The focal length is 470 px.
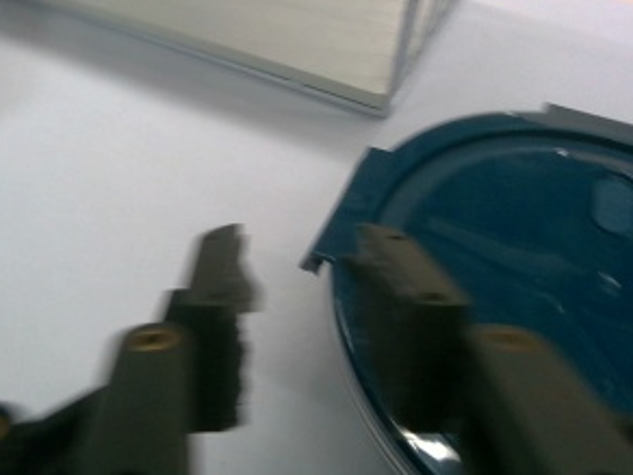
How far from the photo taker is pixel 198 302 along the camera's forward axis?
3.00 inches

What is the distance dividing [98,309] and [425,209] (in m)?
0.145

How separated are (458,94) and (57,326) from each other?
0.846 ft

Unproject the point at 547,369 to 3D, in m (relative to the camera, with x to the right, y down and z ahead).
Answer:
(0.030, 0.017, 0.066)

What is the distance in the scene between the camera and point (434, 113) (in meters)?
0.287

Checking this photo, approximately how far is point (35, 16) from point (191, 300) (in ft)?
1.199

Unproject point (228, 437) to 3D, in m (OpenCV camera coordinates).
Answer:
(-0.033, 0.075, 0.174)

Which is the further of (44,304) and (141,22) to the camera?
(141,22)

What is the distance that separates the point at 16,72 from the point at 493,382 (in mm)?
345

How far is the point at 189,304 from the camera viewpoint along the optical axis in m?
0.076

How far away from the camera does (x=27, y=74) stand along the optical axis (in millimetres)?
291

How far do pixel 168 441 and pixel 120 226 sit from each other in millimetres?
195

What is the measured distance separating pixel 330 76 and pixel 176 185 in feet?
0.370

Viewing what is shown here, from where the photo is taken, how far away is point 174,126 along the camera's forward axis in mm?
270

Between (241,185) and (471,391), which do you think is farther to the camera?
(241,185)

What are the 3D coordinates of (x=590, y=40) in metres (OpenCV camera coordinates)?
(0.182, -0.133, 0.339)

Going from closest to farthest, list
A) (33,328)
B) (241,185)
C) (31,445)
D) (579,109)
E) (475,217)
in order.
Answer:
1. (31,445)
2. (475,217)
3. (33,328)
4. (241,185)
5. (579,109)

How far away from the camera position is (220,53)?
300mm

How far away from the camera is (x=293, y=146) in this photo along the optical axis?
266 mm

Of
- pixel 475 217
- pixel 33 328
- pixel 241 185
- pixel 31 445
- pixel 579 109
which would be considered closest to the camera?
pixel 31 445

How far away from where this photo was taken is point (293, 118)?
280mm

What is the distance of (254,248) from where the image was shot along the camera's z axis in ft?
0.736

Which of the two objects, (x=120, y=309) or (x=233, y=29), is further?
(x=233, y=29)
